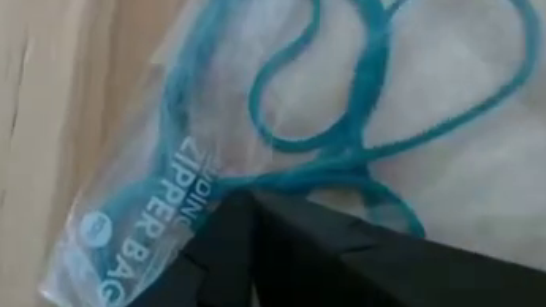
1. For this image, determine the depth of point (538, 249).
A. 0.11 meters
B. 0.17 meters
A. 0.11 meters
2. Let me know the depth of point (62, 125).
A. 0.11 meters
B. 0.17 meters
A. 0.11 meters
3. Tell me the distance from the camera to point (527, 144).
A. 0.06 meters
B. 0.11 meters
B. 0.11 meters
4. Guess how far point (423, 227) is from the lens.
A. 0.32 meters
B. 0.06 meters
C. 0.11 meters
D. 0.18 meters
C. 0.11 meters
5. What depth would a depth sensor at the camera report for point (121, 217)?
A. 0.11 meters
B. 0.23 meters
A. 0.11 meters
6. how far point (538, 249) from point (121, 217)
A. 0.13 meters
B. 0.08 meters
B. 0.08 meters
7. Tell me if point (257, 242) is nearer to the camera than 0.05 meters.
A. Yes
B. No
B. No
8. how far away is point (437, 38) from the camera in this shot
A. 0.11 meters
B. 0.05 meters
A. 0.11 meters
